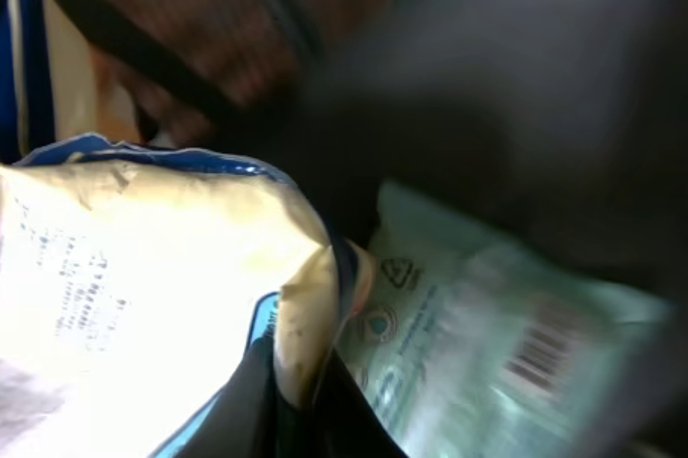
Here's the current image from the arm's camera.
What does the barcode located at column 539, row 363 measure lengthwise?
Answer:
2.6 centimeters
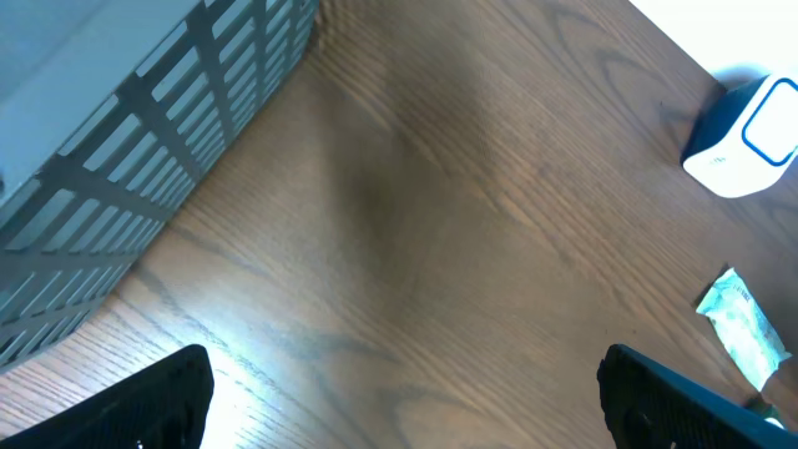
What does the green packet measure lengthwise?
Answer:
13.3 centimeters
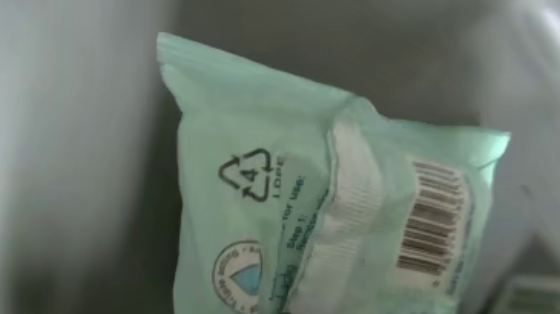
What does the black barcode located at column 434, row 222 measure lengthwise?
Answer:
2.4 centimeters
